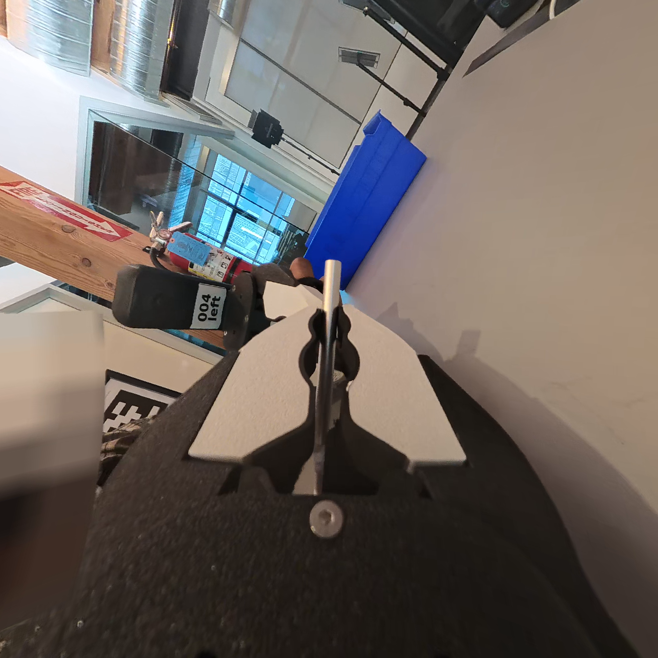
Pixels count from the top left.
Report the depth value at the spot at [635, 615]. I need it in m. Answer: 0.08
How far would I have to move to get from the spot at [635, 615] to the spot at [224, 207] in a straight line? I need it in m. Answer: 4.98
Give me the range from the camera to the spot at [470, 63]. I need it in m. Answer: 0.46
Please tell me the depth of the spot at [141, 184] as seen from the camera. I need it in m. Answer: 3.02
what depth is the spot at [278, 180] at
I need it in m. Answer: 4.50
